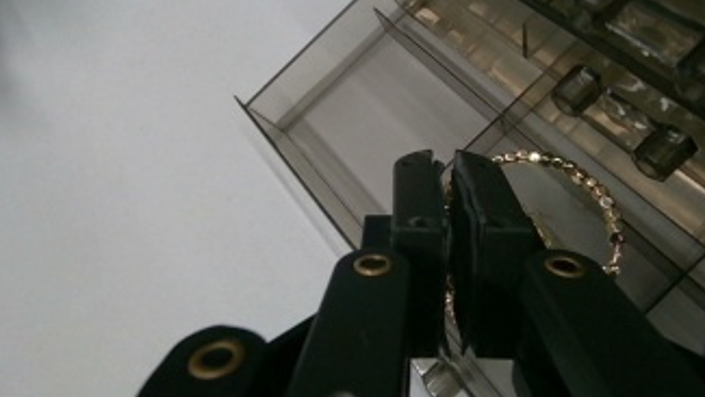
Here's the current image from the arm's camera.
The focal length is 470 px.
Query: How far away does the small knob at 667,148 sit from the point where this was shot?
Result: 0.106 metres
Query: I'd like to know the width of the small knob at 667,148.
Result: 0.012 metres
